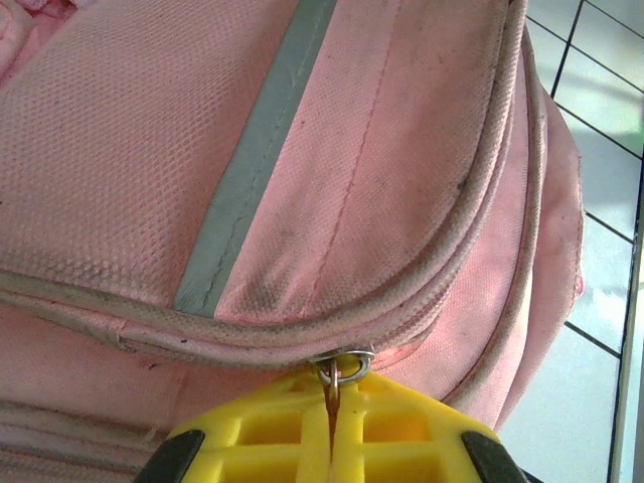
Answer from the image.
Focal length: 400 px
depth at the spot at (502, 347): 11.9 cm
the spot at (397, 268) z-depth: 8.4 cm
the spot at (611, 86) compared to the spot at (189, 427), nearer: The spot at (189, 427)
